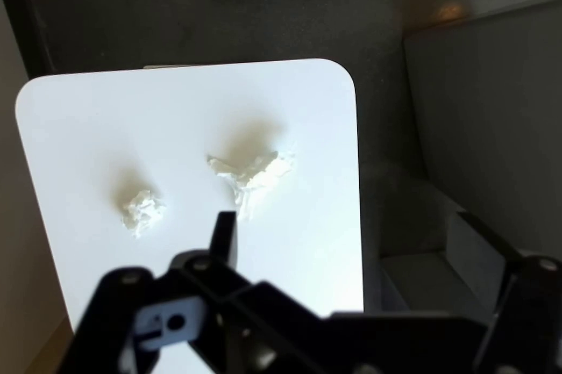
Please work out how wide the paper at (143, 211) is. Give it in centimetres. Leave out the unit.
4.7
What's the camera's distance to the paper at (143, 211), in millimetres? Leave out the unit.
419
